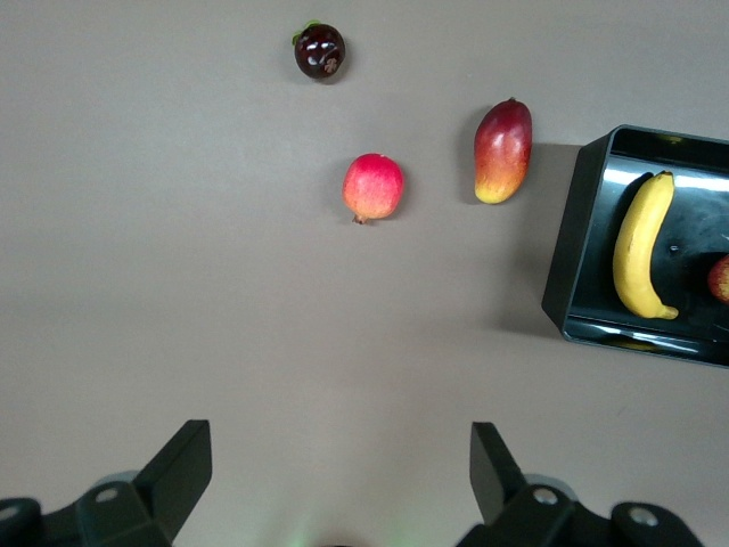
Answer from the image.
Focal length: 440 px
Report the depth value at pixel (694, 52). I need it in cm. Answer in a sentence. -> From the lens, pixel (694, 52) is about 53.3 cm away.
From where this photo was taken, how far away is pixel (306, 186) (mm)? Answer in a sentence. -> The camera is separated from pixel (306, 186) by 589 mm.
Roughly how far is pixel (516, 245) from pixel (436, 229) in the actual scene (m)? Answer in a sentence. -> Pixel (436, 229) lies at a distance from pixel (516, 245) of about 0.109 m.
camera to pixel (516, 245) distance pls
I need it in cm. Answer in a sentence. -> Pixel (516, 245) is at a depth of 59.0 cm.
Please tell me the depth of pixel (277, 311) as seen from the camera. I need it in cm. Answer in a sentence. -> Seen from the camera, pixel (277, 311) lies at a depth of 62.4 cm.
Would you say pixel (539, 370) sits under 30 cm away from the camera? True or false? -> false
